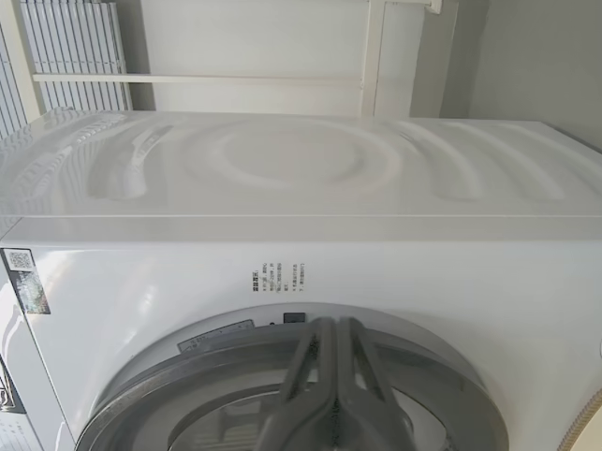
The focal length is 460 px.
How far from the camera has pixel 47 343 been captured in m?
0.43

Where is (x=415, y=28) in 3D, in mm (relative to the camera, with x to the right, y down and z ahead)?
(303, -523, 1298)

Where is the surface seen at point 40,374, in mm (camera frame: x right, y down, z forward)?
(-261, 148, 447)

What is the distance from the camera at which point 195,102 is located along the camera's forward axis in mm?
1350

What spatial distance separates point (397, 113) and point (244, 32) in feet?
1.55

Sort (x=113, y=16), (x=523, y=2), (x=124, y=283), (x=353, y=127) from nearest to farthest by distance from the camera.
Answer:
(x=124, y=283) < (x=353, y=127) < (x=523, y=2) < (x=113, y=16)

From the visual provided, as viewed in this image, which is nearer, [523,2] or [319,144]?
[319,144]

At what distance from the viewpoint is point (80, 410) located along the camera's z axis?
1.539ft

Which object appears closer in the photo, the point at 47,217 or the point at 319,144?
the point at 47,217

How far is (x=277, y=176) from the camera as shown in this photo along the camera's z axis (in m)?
0.55

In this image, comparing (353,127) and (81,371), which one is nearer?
(81,371)

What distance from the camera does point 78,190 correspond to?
0.49 metres

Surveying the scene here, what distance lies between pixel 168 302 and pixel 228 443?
19.6 centimetres

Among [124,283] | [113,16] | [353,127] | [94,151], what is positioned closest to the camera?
[124,283]

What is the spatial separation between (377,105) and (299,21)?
1.011 ft

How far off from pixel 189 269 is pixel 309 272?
0.349ft

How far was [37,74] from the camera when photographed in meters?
1.25

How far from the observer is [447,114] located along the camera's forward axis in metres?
1.17

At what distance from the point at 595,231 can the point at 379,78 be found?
3.295 ft

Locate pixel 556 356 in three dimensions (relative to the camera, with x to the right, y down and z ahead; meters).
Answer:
(0.279, 0.142, 0.475)

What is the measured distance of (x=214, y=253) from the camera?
0.41 metres

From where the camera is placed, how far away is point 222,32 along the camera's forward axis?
1.28 meters

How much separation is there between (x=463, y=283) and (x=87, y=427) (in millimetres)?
385
